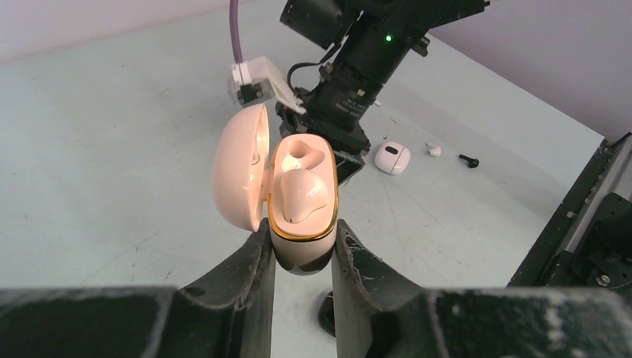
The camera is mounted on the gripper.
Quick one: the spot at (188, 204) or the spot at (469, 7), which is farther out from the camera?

I think the spot at (188, 204).

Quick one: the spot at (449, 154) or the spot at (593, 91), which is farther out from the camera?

I think the spot at (593, 91).

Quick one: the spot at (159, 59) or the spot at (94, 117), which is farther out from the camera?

I think the spot at (159, 59).

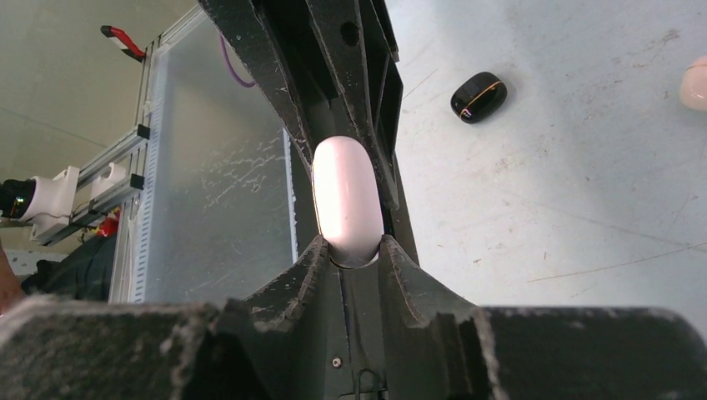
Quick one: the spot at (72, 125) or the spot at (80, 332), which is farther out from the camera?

I think the spot at (72, 125).

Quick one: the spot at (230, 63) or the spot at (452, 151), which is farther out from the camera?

I think the spot at (230, 63).

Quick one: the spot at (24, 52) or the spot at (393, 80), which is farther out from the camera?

I think the spot at (24, 52).

